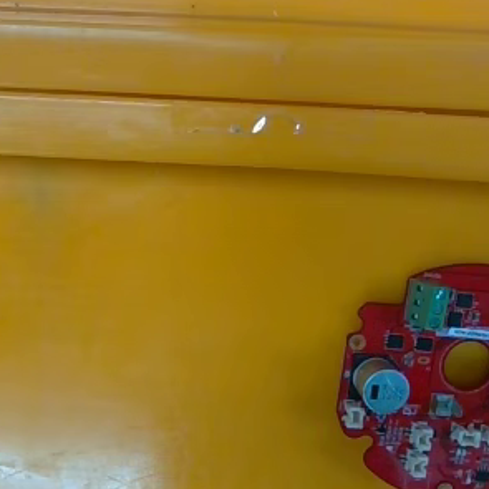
What is the Euclidean distance between the yellow bin at (88, 189) and the silver cylindrical component at (382, 388), in centimetres? Round it. Format: JSON
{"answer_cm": 12}
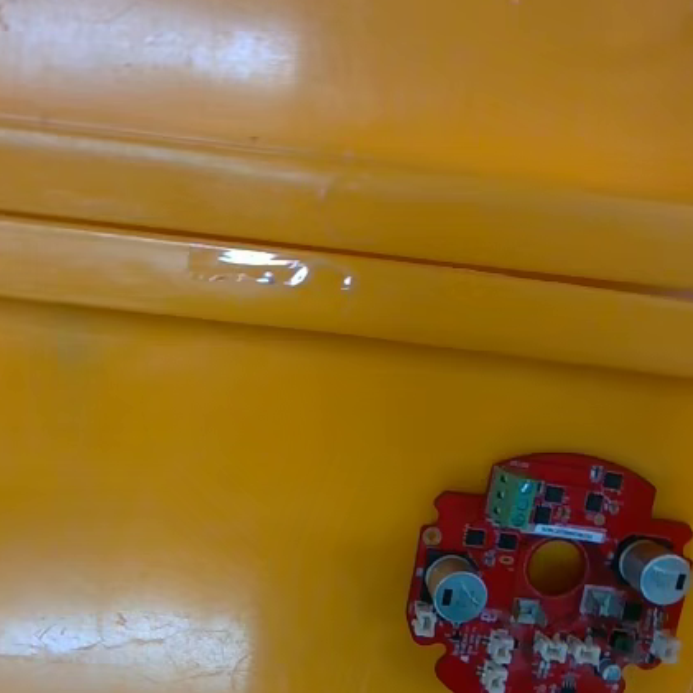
What is the Euclidean distance between the silver cylindrical component at (659, 575) and the circuit board at (532, 593), in centimetres? Round it. Format: JSON
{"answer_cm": 4}
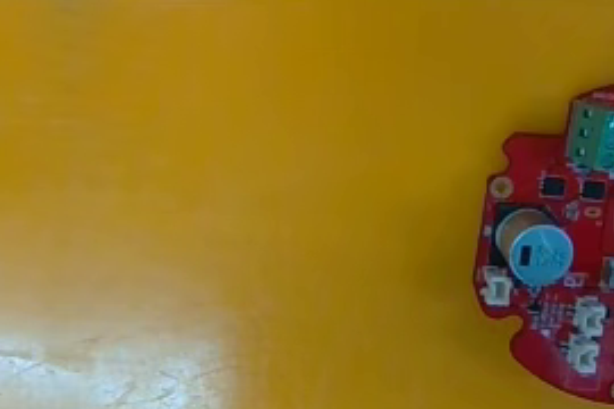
What is the Euclidean distance between the yellow bin at (73, 78) and the silver cylindrical component at (535, 251), in centimetres? Round it. Format: JSON
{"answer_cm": 13}
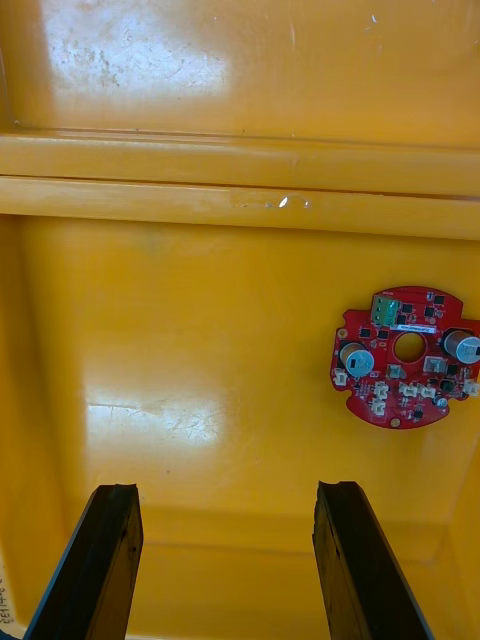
What is the Euclidean distance between the silver cylindrical component at (357, 361) and the yellow bin at (180, 241), in centimetres? Round it. Format: JSON
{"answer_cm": 12}
